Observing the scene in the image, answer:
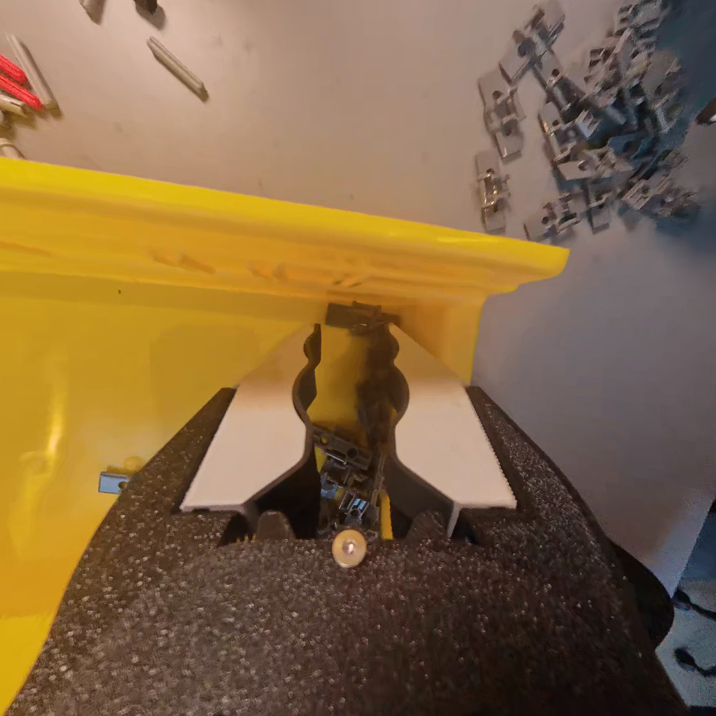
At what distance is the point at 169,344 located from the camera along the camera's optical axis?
147 millimetres

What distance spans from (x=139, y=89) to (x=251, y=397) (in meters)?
0.144

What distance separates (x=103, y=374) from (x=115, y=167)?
0.308 feet

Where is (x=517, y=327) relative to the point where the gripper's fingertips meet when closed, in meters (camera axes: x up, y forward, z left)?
(0.003, 0.024, -0.094)

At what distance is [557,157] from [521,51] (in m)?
0.052

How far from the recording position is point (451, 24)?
140 mm

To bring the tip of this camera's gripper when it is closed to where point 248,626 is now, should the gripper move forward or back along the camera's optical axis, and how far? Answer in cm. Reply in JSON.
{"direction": "back", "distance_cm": 10.9}

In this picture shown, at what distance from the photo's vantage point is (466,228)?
161 mm

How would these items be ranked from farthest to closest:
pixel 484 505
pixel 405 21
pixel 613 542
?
1. pixel 613 542
2. pixel 405 21
3. pixel 484 505

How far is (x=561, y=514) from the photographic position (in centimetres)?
6.2

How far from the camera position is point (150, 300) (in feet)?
0.463

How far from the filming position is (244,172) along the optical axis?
140 millimetres

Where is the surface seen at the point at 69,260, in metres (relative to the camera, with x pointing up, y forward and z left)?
(0.032, 0.100, 0.096)

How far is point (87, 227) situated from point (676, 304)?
28.6cm

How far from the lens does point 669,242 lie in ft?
0.590

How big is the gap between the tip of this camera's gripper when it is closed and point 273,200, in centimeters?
10.2

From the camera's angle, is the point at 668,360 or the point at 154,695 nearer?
the point at 154,695

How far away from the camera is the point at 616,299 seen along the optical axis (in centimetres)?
18.3

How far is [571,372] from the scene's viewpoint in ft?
0.618

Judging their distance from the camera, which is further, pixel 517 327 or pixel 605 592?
pixel 517 327

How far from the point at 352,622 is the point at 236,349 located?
13.2 cm

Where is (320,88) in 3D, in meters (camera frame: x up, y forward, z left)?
(0.123, 0.138, 0.017)

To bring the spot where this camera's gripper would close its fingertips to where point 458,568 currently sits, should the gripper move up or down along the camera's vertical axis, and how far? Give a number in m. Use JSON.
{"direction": "down", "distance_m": 0.049}

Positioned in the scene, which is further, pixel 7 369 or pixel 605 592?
pixel 7 369

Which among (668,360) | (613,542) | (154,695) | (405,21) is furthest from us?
(613,542)

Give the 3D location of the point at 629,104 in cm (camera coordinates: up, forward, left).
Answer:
(12.0, 14.2, -12.8)

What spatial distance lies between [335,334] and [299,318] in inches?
0.80
